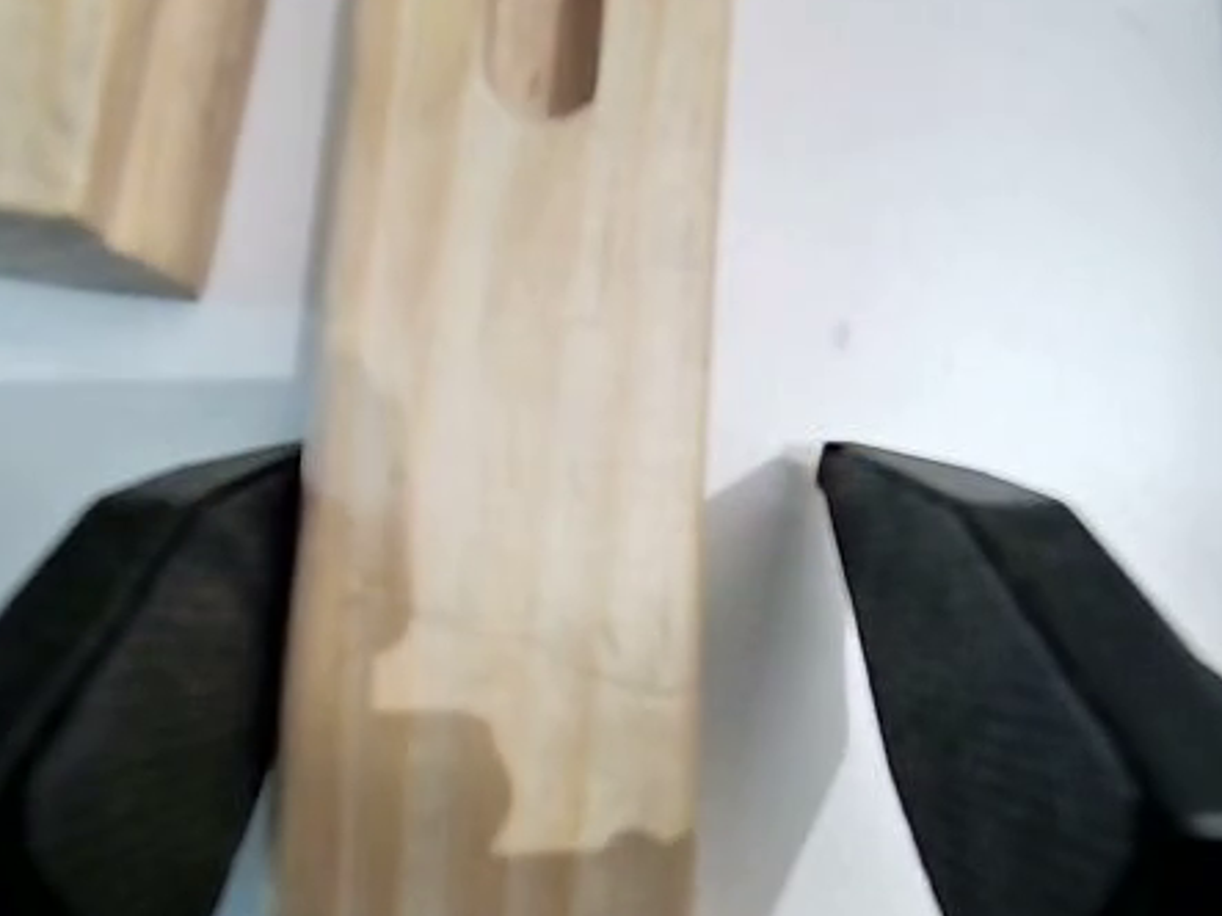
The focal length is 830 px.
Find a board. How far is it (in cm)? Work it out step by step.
Position in the image: (495, 649)
Endpoints: (325, 391), (705, 409)
Apparent size = √((705 − 325)² + (409 − 391)²) = 380 px
Actual size ≈ 3.8 cm
Depth = focal length × actual size ÷ apparent size = 830 × 3.8 ÷ 380 = 8.3 cm
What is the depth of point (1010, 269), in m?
0.11
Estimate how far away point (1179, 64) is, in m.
0.12
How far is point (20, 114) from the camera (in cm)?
8.0
